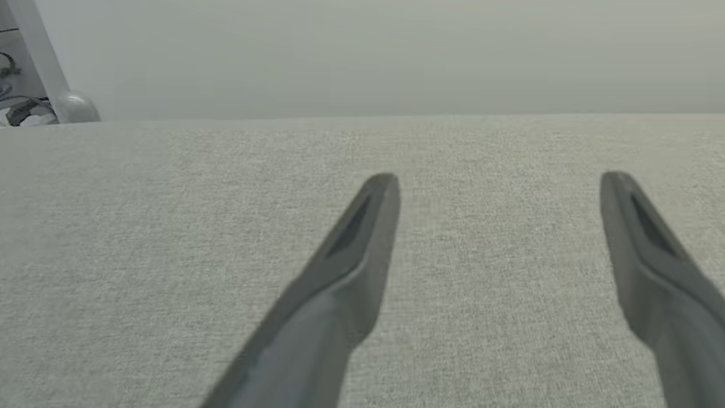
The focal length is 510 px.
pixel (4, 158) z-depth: 14.3 in
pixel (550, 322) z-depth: 8.5 in
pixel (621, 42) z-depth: 20.3 in
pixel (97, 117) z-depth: 27.0 in
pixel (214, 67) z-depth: 24.1 in
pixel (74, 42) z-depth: 24.4 in
